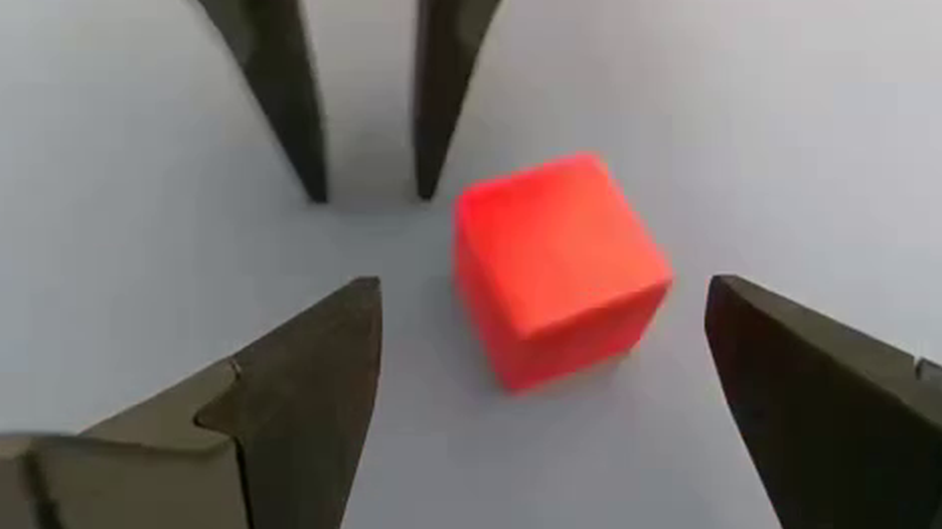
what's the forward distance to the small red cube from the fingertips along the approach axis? 1.0 cm
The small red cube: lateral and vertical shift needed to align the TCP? right by 0.4 cm and up by 0.1 cm
